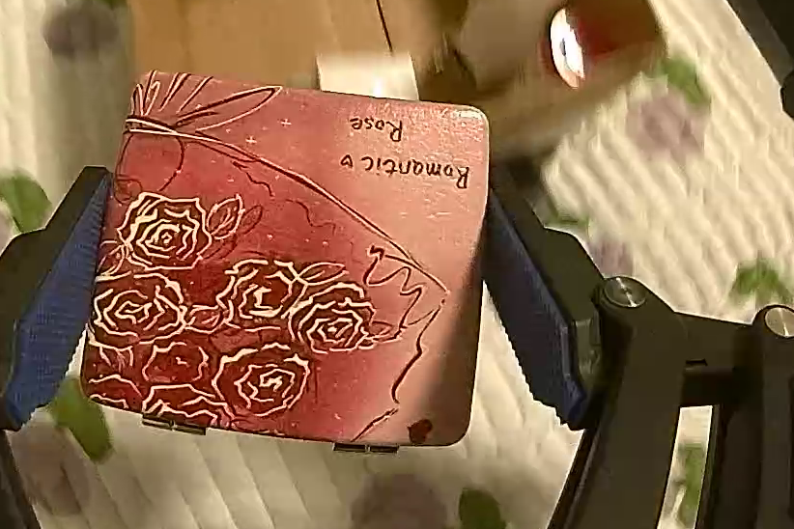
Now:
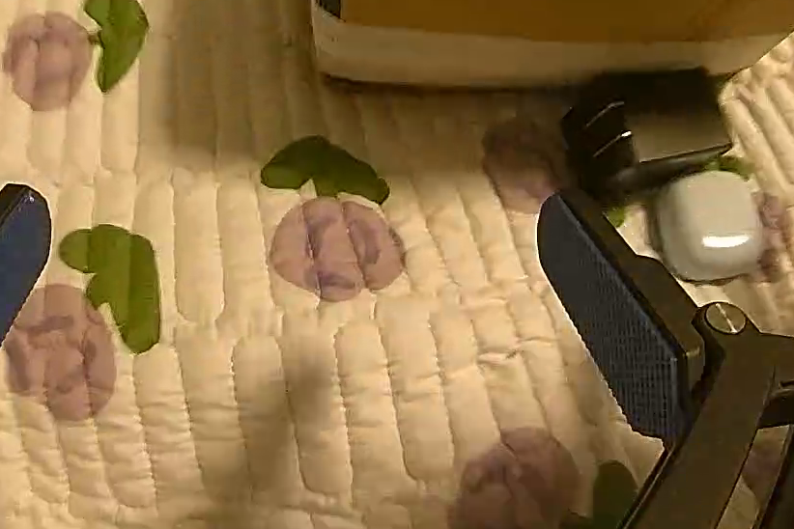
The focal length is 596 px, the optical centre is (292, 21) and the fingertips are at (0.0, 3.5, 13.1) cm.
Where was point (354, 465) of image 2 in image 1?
[270, 512]
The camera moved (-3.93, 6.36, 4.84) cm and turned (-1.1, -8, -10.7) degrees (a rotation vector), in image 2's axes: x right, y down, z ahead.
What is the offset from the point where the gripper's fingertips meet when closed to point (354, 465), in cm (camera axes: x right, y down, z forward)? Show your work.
Same point in image 1: (270, 512)
Lens distortion: too large to triangulate
Depth by eye ≈ 14.1 cm
Right of the camera ≈ 1.9 cm
Down from the camera ≈ 13.3 cm
Offset = (right, down, depth) - fingertips = (1.9, 13.3, 14.1) - (0.0, 3.5, 13.1) = (1.9, 9.8, 1.0) cm
If I closed now, would that point be between the fingertips? no
